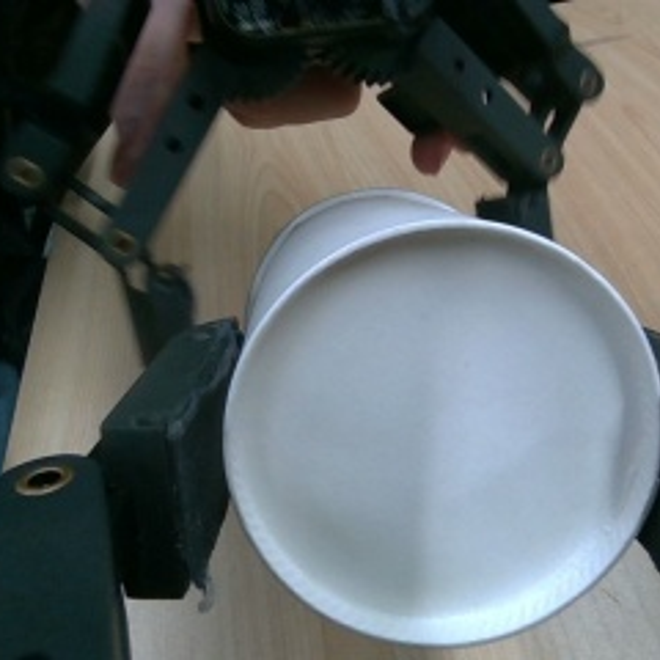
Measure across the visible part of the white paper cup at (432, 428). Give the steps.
Real size ≈ 5.7 cm
Endpoints: (236, 377), (653, 487)
Apparent size = √((653 - 236)² + (487 - 377)²) = 431 px
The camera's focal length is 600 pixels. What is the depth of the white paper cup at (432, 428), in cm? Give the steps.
Distance = focal length × real size / apparent size = 600 × 5.7 / 431 = 7.9 cm
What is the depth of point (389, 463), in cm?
8.0
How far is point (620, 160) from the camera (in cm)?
33.0
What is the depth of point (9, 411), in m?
0.266
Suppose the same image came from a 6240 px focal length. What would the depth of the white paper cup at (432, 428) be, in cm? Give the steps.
Distance = focal length × real size / apparent size = 6240 × 5.7 / 431 = 82.5 cm
